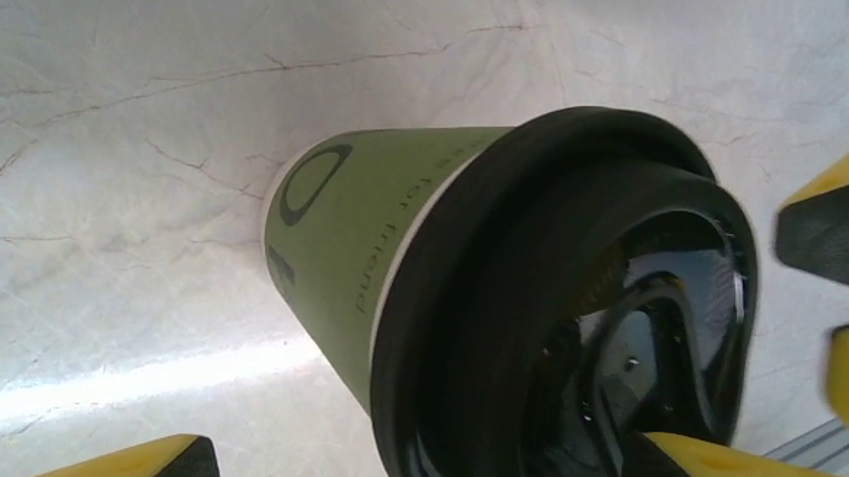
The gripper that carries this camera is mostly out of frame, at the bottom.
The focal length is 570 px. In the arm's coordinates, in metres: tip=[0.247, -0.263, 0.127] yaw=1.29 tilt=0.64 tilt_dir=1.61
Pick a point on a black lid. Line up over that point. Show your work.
Black lid: pixel (571, 362)
Going straight down, the gripper lands at: (416, 460)
Offset right in the picture ≈ 0.022 m
Offset up in the picture ≈ 0.016 m
Picture right, in the arm's axes = (cos(yaw), sin(yaw)) = (cos(1.29), sin(1.29)) = (0.277, 0.961)
Picture up, in the arm's axes = (-sin(yaw), cos(yaw)) = (-0.961, 0.277)
Move = offset right · picture right + offset up · picture up = 0.022 · (0.277, 0.961) + 0.016 · (-0.961, 0.277) = (-0.009, 0.026) m
Target = tip + move = (0.247, -0.263) + (-0.009, 0.026) = (0.238, -0.237) m
Length of the move = √((-0.009)² + 0.026²) = 0.028 m
Lined up already (within 0.02 m)? 0.028 ≥ 0.02, so no
